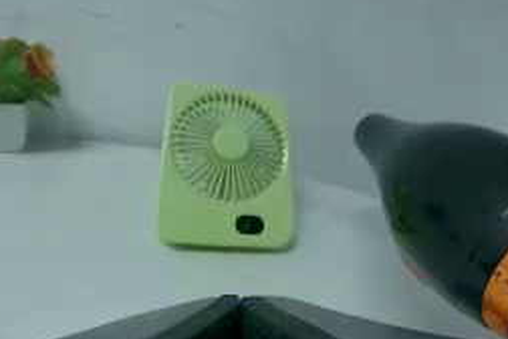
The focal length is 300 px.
**Question:** What's the green desk fan's width? Reply in plain English.
**Answer:** Roughly 12.1 cm.

**Question:** how far away is the little potted plant from the camera in this shot
Reply in plain English.
**Answer:** The depth is 28.6 cm.

**Question:** i need the depth for the green desk fan
Reply in plain English.
**Answer:** It's roughly 28.4 cm from the lens.

**Question:** How far apart are the little potted plant at x=11, y=71 and the green desk fan at x=226, y=150 in real space, point to point? Reply in plain English.
**Answer:** 25.2 cm or so.

